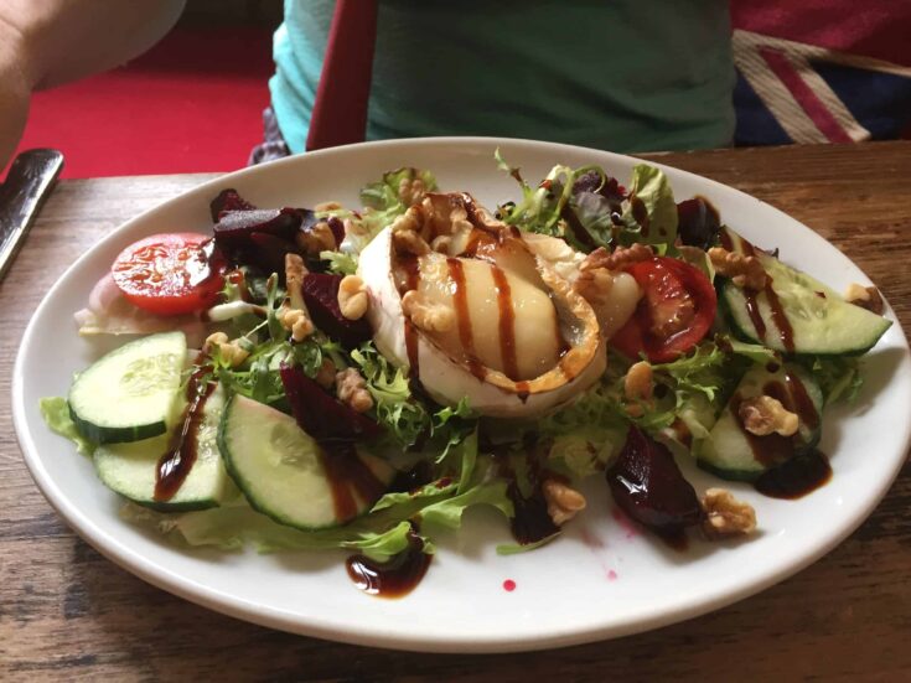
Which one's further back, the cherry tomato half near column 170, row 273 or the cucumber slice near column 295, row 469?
cherry tomato half
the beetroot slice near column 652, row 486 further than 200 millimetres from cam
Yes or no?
yes
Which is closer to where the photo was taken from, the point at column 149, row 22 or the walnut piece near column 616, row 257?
walnut piece near column 616, row 257
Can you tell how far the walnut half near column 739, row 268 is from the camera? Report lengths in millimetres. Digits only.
413
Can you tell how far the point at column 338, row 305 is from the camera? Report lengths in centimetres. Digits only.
39.6
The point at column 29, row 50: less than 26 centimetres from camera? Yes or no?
no
